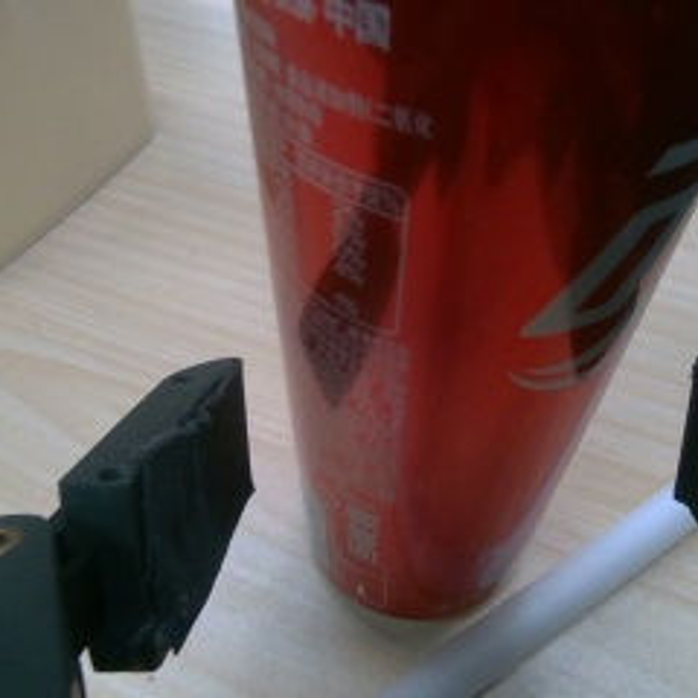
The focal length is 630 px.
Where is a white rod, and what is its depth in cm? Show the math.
Location: (504, 638)
Edge pixels: (525, 588), (558, 632)
Size in the image = sqrt((558 - 525)^2 + (632 - 588)^2) = 55 px
True size ≈ 1.2 cm
Distance from the camera = focal length * true size / size in the image = 630 * 1.2 / 55 = 13.7 cm
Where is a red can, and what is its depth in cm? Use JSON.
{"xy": [490, 138], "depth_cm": 5.5}
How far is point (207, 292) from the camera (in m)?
0.215
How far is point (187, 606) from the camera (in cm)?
7.7
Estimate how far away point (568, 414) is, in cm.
9.1
